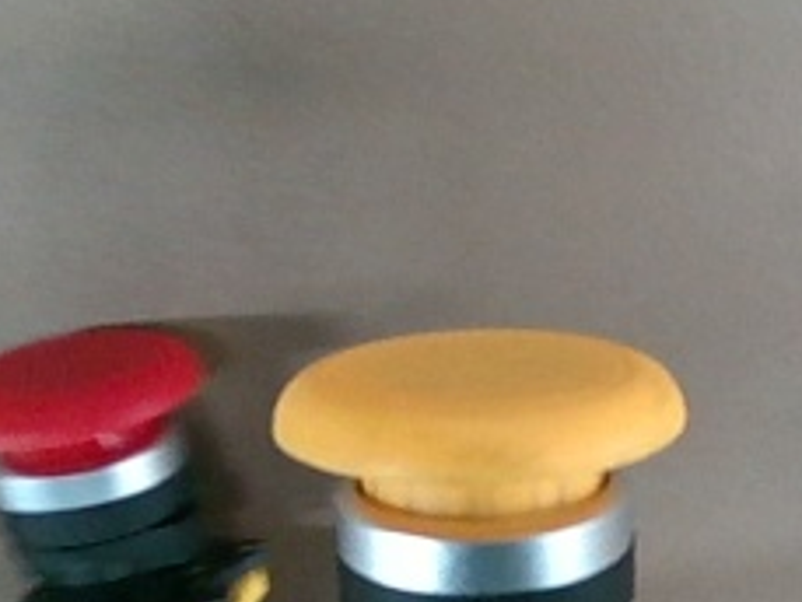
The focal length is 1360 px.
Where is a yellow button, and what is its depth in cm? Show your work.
Pixel: (481, 425)
Edges: (274, 423), (684, 423)
Span in the image = 684 - 274 = 410 px
Actual span ~ 4.1 cm
Distance = focal length * actual span / span in the image = 1360 * 4.1 / 410 = 13.6 cm
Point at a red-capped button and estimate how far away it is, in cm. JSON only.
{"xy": [82, 400], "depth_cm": 19.7}
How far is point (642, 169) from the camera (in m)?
0.207
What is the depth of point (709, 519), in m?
0.227
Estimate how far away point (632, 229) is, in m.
0.211
